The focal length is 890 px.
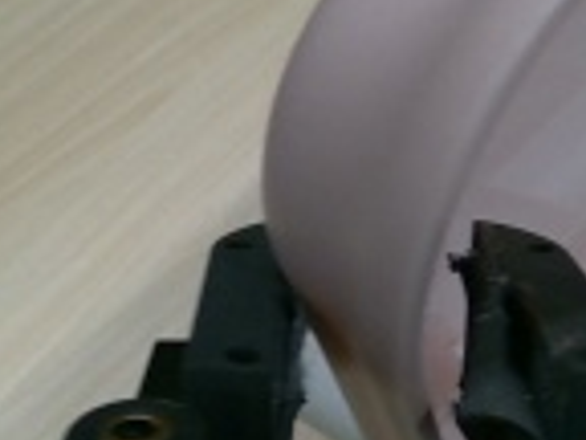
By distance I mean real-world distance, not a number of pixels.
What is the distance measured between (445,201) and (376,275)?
0.035 feet

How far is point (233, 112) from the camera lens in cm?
39.1

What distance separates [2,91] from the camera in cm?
40.2

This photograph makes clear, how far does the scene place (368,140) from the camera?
0.082 metres

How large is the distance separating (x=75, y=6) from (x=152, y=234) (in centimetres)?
12.8

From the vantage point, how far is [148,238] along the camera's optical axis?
0.366 meters

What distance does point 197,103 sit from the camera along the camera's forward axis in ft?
1.294

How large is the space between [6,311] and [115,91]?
4.33 inches

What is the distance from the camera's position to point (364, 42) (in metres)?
0.083

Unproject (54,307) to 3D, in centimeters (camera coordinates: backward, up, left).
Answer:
(-35.4, -3.5, 9.5)

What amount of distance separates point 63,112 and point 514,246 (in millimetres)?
319

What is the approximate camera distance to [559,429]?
0.078m

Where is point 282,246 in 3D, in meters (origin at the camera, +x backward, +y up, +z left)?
(-0.092, -0.003, 0.001)

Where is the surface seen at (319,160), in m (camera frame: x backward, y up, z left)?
(-0.086, 0.006, -0.003)

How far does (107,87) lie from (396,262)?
33.8 cm

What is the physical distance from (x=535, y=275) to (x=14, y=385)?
28.5 cm

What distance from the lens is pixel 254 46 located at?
40.6 centimetres

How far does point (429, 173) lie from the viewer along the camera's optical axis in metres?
0.077
